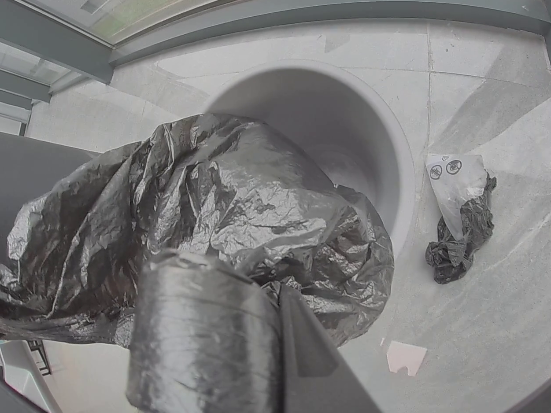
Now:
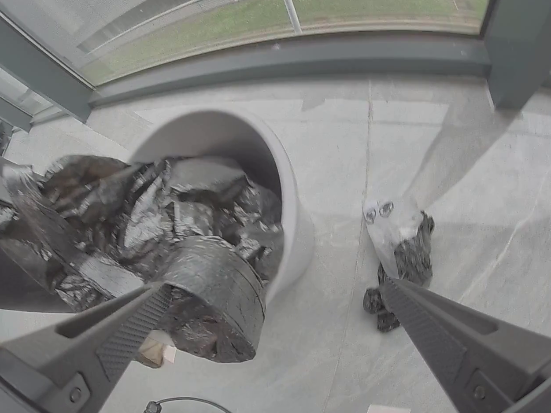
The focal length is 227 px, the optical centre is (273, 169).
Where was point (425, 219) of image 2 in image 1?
[489, 179]
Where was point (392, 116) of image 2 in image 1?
[452, 67]
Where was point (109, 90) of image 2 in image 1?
[129, 48]
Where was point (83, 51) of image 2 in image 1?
[88, 10]
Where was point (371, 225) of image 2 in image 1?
[436, 180]
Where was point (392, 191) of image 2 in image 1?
[454, 146]
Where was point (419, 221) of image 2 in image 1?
[484, 181]
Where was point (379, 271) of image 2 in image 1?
[439, 225]
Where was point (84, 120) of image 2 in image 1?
[107, 81]
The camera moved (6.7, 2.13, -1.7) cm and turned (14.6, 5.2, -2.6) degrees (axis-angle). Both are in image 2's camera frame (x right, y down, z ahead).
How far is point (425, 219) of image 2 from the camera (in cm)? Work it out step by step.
Match in image 1: (489, 179)
Lens distortion: too large to triangulate
Depth by eye ~ 26.3 cm
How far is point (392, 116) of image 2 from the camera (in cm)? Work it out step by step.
Match in image 1: (452, 67)
Lens distortion: too large to triangulate
Depth by eye ~ 39.5 cm
